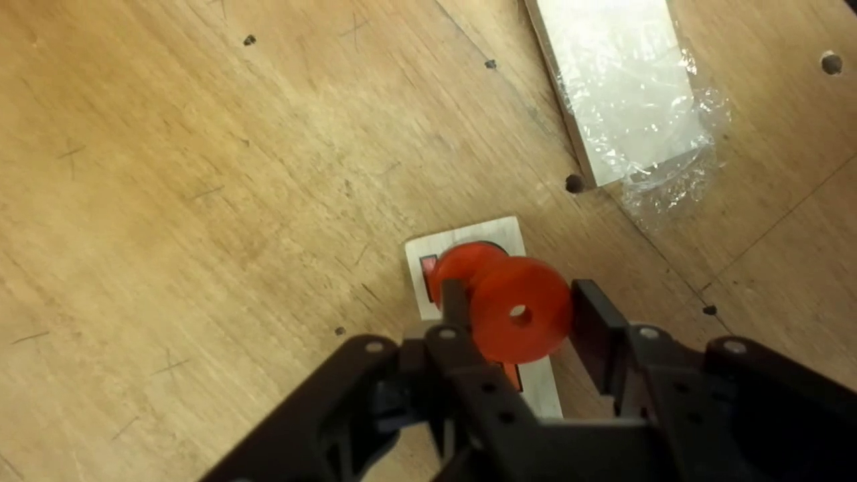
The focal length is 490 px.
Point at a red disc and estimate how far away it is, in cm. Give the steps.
Pixel: (522, 293)
Endpoints: (520, 257), (520, 363)
Size in pixels = 363 - 257 = 106 px
Real size ~ 3.6 cm
Depth = focal length * real size / size in pixels = 490 * 3.6 / 106 = 16.6 cm
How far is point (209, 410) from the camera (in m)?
0.239
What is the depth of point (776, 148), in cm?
23.5
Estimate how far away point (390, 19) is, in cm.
23.0
